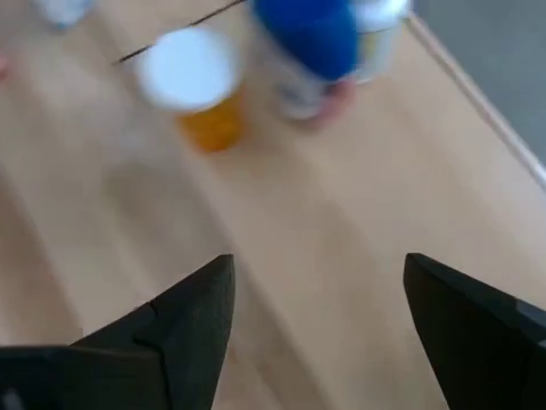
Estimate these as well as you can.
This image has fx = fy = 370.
Find the distance between the blue-capped bottle at (x=312, y=47) and the camera. Round it. Use a full sentence.

The camera sees the blue-capped bottle at (x=312, y=47) at a depth of 17 centimeters.

Please identify which of pixel (x=304, y=255) and pixel (x=200, y=380) is nearest the camera. Use a full sentence.

Of the two, pixel (x=304, y=255) and pixel (x=200, y=380), the one nearest the camera is pixel (x=200, y=380).

nearer the camera? pixel (x=482, y=325) or pixel (x=494, y=262)
Use a full sentence.

Of pixel (x=494, y=262) and pixel (x=482, y=325), the one nearer the lens is pixel (x=482, y=325).

camera to pixel (x=96, y=191) distance pls
Round it. Use a full sentence.

Pixel (x=96, y=191) appears at a camera distance of 28 centimeters.

